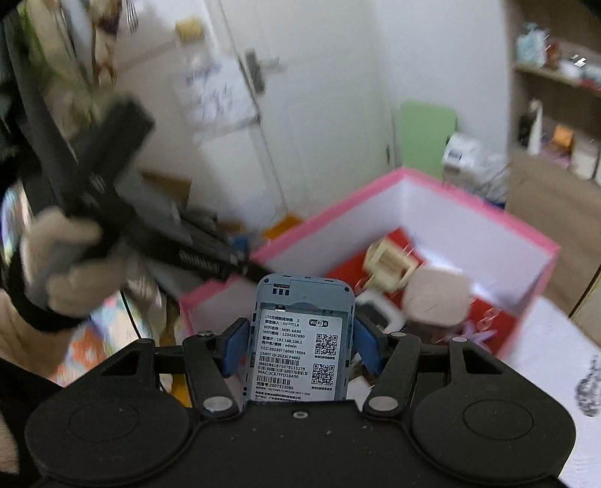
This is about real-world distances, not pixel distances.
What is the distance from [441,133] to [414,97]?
0.248 metres

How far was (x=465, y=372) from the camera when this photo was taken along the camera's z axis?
6.3 cm

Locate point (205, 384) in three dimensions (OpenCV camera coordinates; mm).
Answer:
(-24, 32, 63)

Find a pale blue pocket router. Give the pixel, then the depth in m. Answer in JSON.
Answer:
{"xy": [302, 338], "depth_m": 0.121}

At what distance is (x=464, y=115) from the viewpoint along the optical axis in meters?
1.017

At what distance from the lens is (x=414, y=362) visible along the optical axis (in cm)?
7.3

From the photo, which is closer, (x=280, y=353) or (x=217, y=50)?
(x=280, y=353)

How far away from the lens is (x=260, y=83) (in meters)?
1.004

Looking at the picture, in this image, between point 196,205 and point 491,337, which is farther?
point 196,205

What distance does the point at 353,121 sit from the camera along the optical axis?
1.297 m

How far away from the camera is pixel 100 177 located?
0.149 metres

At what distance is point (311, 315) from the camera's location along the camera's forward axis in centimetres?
12.6

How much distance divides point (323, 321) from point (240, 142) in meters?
1.139

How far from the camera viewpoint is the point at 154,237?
0.162m

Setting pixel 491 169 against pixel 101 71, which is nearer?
pixel 101 71

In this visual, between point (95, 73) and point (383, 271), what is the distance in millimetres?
825

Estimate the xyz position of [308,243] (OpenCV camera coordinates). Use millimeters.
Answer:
(11, -15, 310)

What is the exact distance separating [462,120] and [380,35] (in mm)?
621
